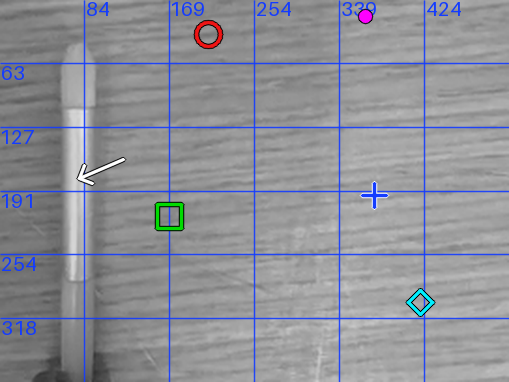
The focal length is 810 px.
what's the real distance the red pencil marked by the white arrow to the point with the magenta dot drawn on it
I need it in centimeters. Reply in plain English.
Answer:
About 5 centimeters apart.
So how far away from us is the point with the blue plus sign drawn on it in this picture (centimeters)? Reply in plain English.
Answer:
The point with the blue plus sign drawn on it sits about 15 centimeters away.
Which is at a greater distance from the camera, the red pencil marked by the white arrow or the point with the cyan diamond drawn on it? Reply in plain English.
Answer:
It's the point with the cyan diamond drawn on it.
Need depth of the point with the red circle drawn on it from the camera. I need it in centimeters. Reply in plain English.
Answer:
Looks like 14 centimeters.
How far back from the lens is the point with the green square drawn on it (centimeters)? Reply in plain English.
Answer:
It's about 14 centimeters away.
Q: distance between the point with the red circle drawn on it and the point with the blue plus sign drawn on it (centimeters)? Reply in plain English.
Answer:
Roughly 4 centimeters.
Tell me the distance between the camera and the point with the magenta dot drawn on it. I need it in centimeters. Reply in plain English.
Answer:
Around 14 centimeters.
